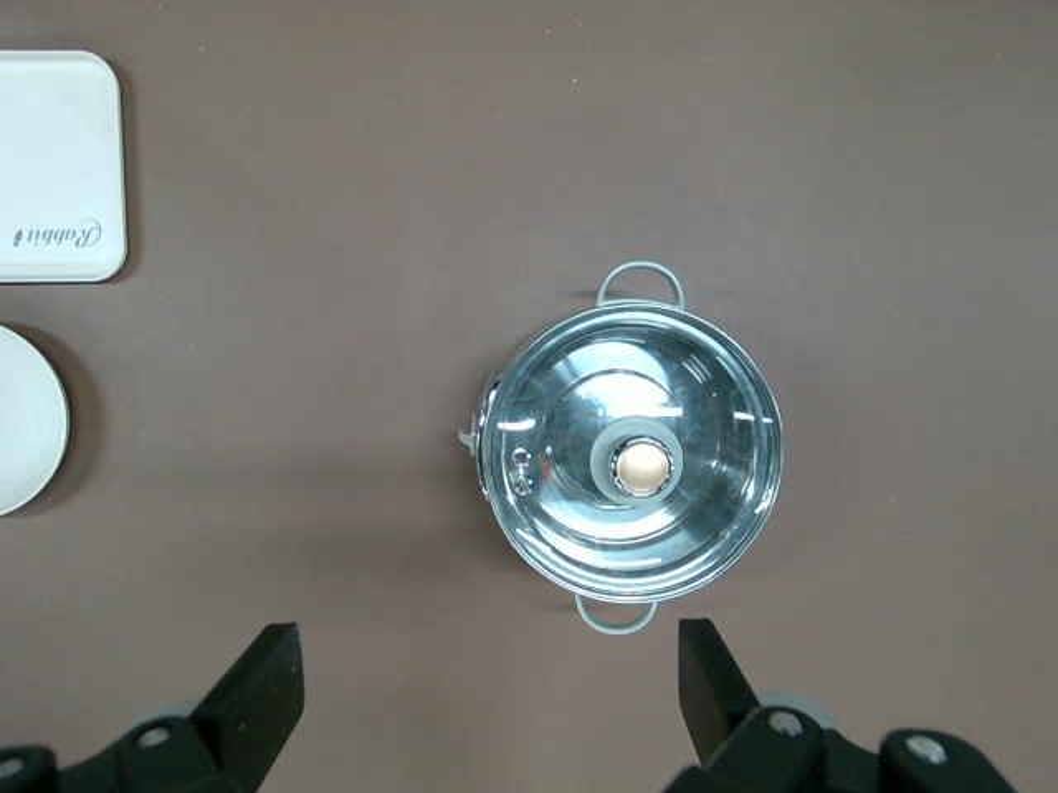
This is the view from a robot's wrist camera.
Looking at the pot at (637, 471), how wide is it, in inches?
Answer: 9.6in wide.
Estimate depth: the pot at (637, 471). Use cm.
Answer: It's 46.0cm away.
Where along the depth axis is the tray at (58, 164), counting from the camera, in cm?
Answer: Estimated at 62.2cm.
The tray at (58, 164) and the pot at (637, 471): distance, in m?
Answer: Estimated: 0.631m.
